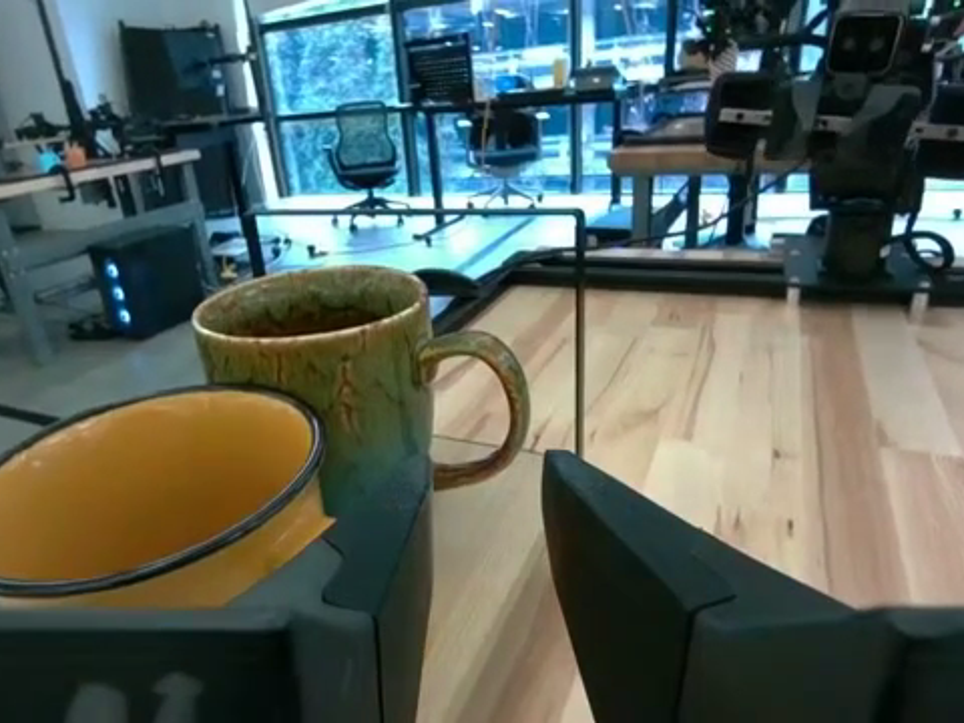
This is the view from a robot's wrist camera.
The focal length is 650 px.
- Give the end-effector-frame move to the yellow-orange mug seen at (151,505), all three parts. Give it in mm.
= 107 left, 68 down, 102 forward
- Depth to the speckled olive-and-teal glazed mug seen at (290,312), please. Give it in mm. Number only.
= 318
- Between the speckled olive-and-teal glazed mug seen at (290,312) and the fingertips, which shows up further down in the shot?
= the fingertips
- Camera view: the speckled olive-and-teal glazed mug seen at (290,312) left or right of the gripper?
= left
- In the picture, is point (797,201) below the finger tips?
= no
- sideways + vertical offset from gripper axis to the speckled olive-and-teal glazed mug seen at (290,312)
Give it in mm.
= 77 left, 27 down
